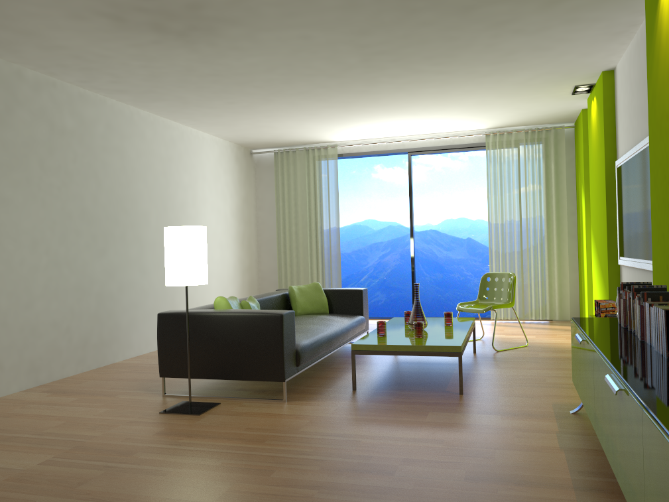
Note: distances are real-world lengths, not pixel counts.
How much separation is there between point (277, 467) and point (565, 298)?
5.95 meters

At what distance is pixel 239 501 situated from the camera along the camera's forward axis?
2.50 meters

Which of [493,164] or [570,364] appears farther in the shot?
[493,164]

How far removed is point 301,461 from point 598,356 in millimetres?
1496

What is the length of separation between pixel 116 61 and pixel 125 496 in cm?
351

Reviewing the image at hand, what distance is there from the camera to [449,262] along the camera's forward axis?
569 inches

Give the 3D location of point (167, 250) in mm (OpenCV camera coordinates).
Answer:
(-1114, -4, 3923)

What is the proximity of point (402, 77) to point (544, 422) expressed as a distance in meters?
3.37

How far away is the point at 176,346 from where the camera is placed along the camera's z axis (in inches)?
170

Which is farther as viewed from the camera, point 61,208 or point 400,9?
point 61,208

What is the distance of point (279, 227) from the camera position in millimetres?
8976

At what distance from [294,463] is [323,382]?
1.78 m

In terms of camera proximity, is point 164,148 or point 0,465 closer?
point 0,465

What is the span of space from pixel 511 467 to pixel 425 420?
84cm

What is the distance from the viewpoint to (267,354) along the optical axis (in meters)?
4.12

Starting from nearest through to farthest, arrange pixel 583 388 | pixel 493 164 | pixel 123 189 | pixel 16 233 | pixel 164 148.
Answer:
pixel 583 388 < pixel 16 233 < pixel 123 189 < pixel 164 148 < pixel 493 164

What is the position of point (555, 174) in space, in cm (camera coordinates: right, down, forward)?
(293, -101, 779)

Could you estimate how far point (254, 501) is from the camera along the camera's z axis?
2.49 meters

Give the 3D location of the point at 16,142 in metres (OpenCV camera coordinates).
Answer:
(-2.56, -0.87, 4.75)

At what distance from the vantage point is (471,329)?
5261 millimetres

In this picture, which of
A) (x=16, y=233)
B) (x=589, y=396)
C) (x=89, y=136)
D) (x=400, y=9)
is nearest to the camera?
(x=589, y=396)

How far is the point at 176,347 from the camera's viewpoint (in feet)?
14.2

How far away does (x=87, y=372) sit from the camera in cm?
540
